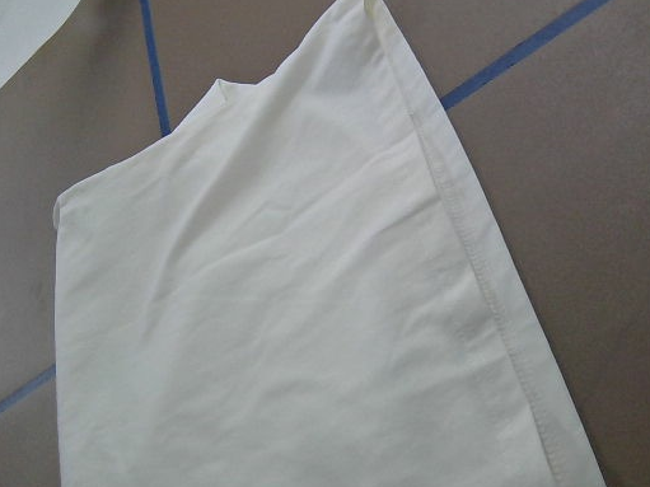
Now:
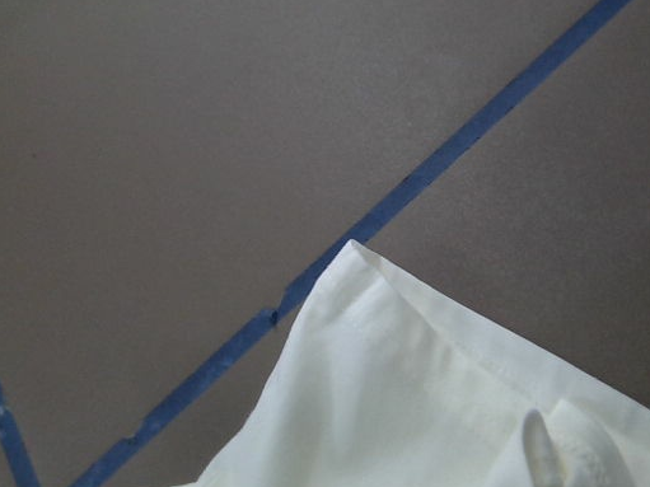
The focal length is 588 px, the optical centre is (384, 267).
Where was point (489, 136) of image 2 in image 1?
[491, 82]
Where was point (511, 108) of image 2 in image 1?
[513, 64]
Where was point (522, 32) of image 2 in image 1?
[543, 2]
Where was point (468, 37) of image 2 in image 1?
[506, 0]
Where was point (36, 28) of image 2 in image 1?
out of view
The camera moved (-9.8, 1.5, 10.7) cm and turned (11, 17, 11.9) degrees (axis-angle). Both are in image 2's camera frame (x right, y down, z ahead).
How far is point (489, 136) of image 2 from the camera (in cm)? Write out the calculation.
Same point in image 1: (491, 82)
Lens distortion: small
Without the rotation = (491, 82) rotated by (-11, -17, -11.9) degrees = (288, 201)
Parallax in x = 288 − 489 = -201 px
Pixels from centre = 288 − 384 = -96 px
Depth = (focal length × move right − pixels from centre × move ahead) / parallax = (588 × (-9.8) − (-96) × 10.7) / (-201) = (-5762.4 − (-1027.2)) / (-201) = -4735.2 / (-201) = 23.6 cm
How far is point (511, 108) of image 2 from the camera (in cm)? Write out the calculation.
Same point in image 1: (513, 64)
Lens distortion: small
Without the rotation = (513, 64) rotated by (-11, -17, -11.9) degrees = (305, 182)
Parallax in x = 305 − 511 = -206 px
Pixels from centre = 305 − 384 = -79 px
Depth = (focal length × move right − pixels from centre × move ahead) / parallax = (588 × (-9.8) − (-79) × 10.7) / (-206) = (-5762.4 − (-845.3)) / (-206) = -4917.1 / (-206) = 23.9 cm
